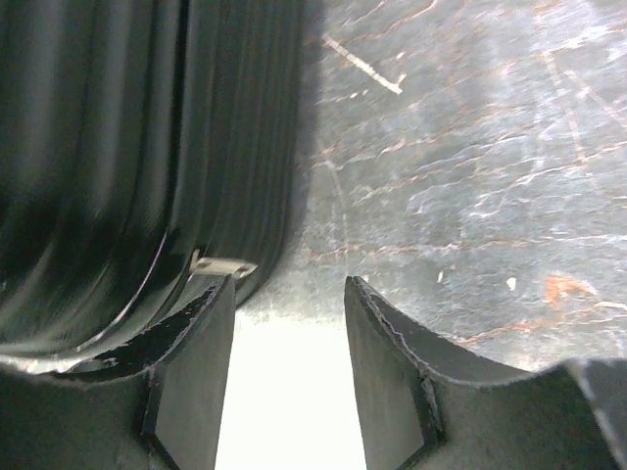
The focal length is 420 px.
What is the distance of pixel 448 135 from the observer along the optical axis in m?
0.234

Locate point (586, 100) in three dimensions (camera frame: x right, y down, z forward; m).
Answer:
(0.133, -0.066, 0.212)

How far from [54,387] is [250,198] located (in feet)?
0.611

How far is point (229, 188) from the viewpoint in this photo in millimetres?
206

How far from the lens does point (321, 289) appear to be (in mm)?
247

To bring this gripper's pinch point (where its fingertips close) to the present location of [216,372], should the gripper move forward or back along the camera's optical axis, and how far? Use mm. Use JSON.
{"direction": "back", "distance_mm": 41}

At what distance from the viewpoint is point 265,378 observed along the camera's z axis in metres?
0.251

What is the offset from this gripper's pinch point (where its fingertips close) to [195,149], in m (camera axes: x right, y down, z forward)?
(-0.041, -0.054, 0.028)

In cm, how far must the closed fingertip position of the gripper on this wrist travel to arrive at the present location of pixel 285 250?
11.1

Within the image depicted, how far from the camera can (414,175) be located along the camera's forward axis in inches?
9.35

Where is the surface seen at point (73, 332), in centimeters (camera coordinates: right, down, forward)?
(-9.3, 3.8, 16.0)

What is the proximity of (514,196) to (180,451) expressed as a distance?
0.197 m

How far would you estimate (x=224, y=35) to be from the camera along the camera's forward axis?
194 mm

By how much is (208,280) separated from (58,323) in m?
0.070

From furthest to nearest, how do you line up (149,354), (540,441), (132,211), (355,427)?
(355,427) → (132,211) → (149,354) → (540,441)

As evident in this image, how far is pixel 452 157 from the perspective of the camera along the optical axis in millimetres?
232

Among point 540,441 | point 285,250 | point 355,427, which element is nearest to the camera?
point 540,441

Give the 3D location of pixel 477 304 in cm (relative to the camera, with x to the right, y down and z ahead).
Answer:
(8.1, 3.4, 21.5)

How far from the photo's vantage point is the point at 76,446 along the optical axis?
4.6 cm

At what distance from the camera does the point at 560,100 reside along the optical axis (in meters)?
0.216

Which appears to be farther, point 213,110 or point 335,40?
point 335,40

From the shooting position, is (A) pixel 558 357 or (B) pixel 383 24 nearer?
(A) pixel 558 357

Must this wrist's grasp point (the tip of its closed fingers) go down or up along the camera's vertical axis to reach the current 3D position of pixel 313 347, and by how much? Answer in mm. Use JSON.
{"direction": "down", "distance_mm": 47}

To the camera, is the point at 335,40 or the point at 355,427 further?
the point at 335,40

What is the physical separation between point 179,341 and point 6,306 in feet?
0.273

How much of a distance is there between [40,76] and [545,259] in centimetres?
21.8
